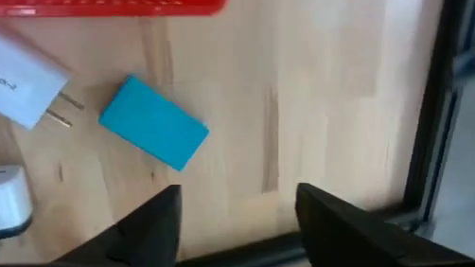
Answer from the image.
Determine the physical width of the teal block at (x=154, y=122). Measure in centimeters. Roughly is fine. Answer: Roughly 4 centimeters.
Longest visible extent of the teal block at (x=154, y=122)? Measure in centimeters. Roughly is fine. Answer: Roughly 6 centimeters.
Guess how far the teal block at (x=154, y=122) is from the lens. Measure in centimeters. Roughly is fine. Answer: Roughly 20 centimeters.
From this vantage point, how far off is the white plug block at (x=4, y=75)? Measure in centimeters. Roughly is fine. Answer: Roughly 15 centimeters.
